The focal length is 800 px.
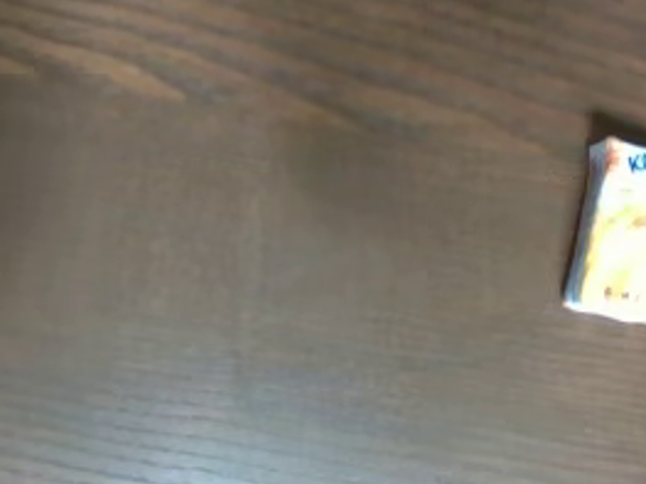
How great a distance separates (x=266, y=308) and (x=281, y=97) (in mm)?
92

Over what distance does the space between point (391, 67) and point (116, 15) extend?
119 millimetres

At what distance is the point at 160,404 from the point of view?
1.126 feet

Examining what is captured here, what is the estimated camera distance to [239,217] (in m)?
0.351

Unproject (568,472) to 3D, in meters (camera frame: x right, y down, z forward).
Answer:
(0.109, 0.103, 0.339)

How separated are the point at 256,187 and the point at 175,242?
0.041 m

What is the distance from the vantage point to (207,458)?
34.1 centimetres

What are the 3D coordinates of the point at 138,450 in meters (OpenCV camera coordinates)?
(-0.075, 0.087, 0.341)

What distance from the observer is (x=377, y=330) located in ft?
1.135

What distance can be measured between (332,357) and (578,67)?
0.566 feet

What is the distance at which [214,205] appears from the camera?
0.352m

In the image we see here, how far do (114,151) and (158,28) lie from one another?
56mm

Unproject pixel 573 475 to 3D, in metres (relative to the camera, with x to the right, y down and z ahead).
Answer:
(0.111, 0.104, 0.339)

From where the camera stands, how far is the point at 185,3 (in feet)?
1.184

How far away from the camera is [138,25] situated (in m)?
0.360

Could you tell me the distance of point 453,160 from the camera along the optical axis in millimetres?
354

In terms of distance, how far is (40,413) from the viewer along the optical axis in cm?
34.3

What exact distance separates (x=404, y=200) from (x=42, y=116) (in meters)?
0.156
